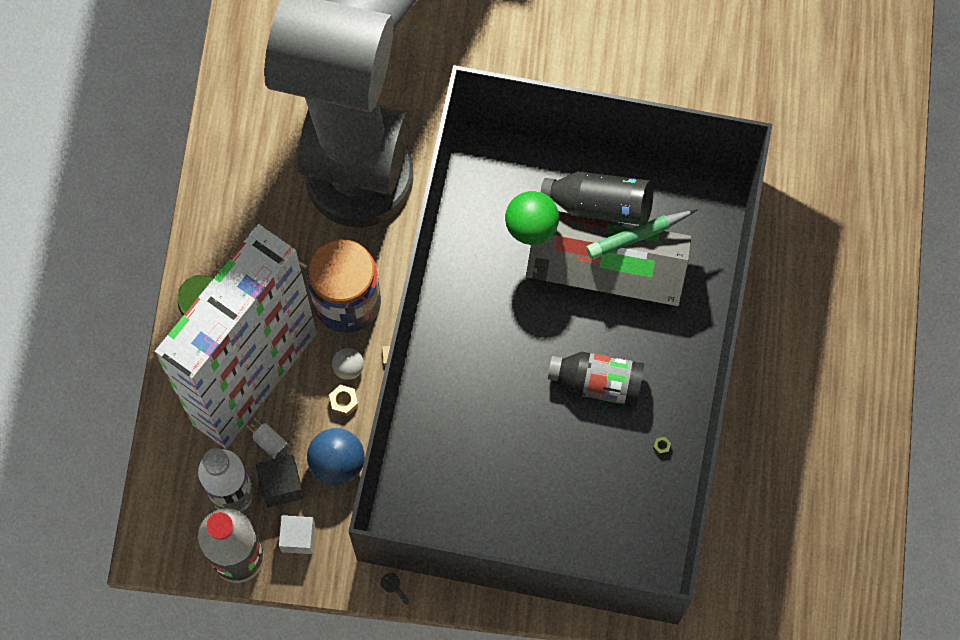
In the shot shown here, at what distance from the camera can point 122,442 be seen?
10.765ft

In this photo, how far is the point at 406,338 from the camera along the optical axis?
248.9cm

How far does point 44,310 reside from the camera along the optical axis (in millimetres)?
3352

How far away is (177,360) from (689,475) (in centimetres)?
67.3

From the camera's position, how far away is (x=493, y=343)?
2.534m

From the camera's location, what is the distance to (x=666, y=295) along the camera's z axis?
2.497m

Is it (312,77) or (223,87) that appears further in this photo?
(223,87)

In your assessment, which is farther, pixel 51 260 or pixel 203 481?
pixel 51 260

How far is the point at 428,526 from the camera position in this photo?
246.0cm

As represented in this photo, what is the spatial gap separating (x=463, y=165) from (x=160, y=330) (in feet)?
1.467

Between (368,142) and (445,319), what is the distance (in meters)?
0.277

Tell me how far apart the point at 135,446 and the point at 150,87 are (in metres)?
1.144

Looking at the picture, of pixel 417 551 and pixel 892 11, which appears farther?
pixel 892 11

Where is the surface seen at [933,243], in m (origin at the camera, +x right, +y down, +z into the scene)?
(0.771, -0.130, 3.390)

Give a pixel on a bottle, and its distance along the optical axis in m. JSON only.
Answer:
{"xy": [225, 480], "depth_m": 2.342}

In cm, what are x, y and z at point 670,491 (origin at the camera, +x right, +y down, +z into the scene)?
(23.6, 21.3, 247.4)

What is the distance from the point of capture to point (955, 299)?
11.018 ft

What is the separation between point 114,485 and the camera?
3.259 m
